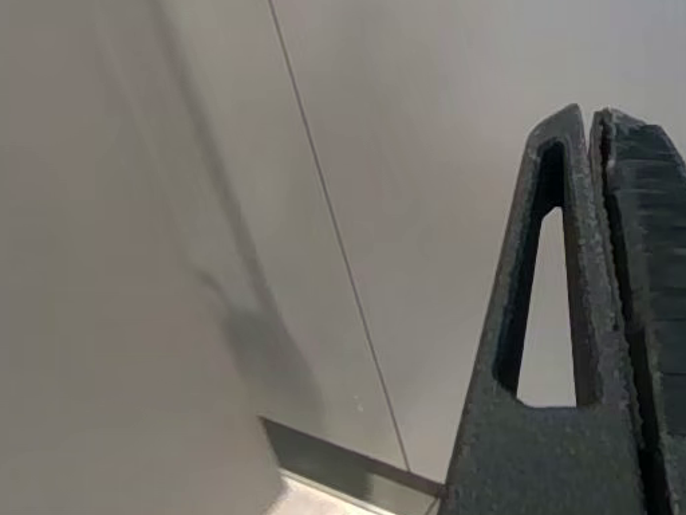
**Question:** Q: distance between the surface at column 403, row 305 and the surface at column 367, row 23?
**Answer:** 256 mm.

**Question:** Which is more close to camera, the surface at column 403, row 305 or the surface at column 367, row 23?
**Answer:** The surface at column 367, row 23.

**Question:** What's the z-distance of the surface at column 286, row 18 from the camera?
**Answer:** 601 mm.

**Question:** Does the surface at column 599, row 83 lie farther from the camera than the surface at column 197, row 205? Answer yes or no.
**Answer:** No.

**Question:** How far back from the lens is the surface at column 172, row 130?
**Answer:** 756 mm.

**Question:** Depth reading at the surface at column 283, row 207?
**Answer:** 735 mm.

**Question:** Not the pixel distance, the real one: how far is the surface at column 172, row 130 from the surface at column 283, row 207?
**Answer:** 116 mm.

